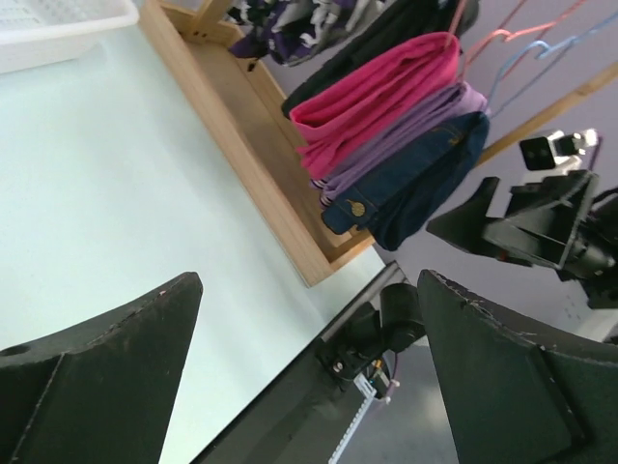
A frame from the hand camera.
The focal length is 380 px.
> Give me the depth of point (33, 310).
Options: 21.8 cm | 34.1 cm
34.1 cm
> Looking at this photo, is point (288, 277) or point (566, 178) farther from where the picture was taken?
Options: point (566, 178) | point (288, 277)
point (288, 277)
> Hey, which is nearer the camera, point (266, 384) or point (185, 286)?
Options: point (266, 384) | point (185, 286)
point (185, 286)
